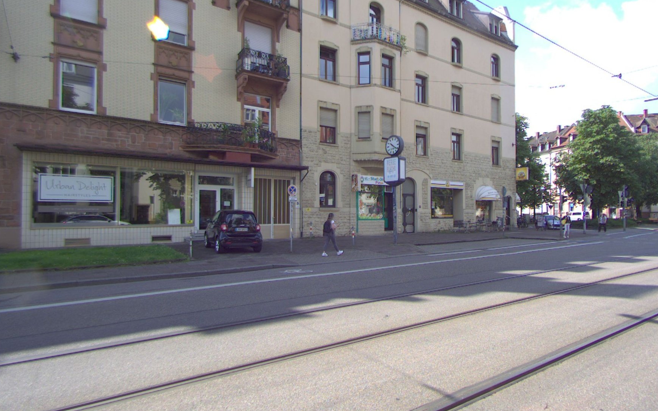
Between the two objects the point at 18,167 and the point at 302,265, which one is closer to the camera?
the point at 302,265

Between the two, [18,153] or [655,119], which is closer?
[18,153]

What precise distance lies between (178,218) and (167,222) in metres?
0.54

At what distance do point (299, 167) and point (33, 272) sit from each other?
41.9 ft

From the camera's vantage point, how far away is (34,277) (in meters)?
8.53

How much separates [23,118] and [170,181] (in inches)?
327

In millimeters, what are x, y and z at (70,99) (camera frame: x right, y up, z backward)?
(-13118, 5158, -19042)

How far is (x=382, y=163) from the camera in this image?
723 inches

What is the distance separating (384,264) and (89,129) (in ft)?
41.4

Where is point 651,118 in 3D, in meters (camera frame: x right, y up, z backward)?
(63.70, 16.52, -72.00)

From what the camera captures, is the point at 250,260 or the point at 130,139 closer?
the point at 250,260

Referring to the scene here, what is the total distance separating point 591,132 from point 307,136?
1545 inches

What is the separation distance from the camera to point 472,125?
28.7 metres

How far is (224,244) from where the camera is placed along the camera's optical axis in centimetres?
1330

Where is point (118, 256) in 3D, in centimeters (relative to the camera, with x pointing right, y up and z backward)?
(-596, -140, -1066)

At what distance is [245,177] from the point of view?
18.2 m

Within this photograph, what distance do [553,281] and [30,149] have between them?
1720 cm

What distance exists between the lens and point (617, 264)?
399 inches

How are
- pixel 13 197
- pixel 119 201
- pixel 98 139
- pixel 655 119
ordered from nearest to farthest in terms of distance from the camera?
1. pixel 13 197
2. pixel 98 139
3. pixel 119 201
4. pixel 655 119

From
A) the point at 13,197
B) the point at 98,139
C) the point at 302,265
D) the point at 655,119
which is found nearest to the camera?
the point at 302,265

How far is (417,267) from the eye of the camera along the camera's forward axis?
1014cm

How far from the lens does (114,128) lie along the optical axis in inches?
602

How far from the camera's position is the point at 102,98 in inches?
594
